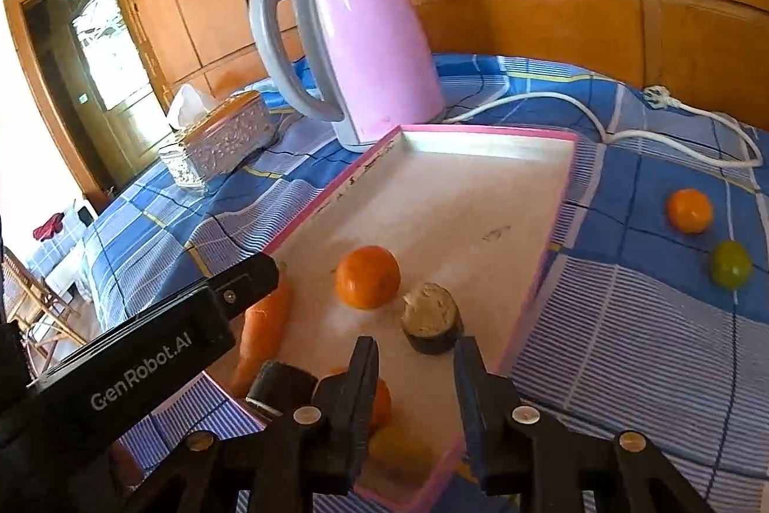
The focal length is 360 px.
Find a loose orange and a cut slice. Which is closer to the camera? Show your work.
Loose orange: at (689, 211), depth ~ 20.4 cm
Cut slice: at (430, 313), depth ~ 18.3 cm
Compare the depths: 18.3 < 20.4
Closer: cut slice
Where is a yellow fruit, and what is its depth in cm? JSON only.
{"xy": [390, 445], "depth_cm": 15.7}
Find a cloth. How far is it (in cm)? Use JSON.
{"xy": [628, 340], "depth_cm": 17.2}
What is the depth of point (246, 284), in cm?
13.5
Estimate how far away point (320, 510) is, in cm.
13.3
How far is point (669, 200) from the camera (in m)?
0.222
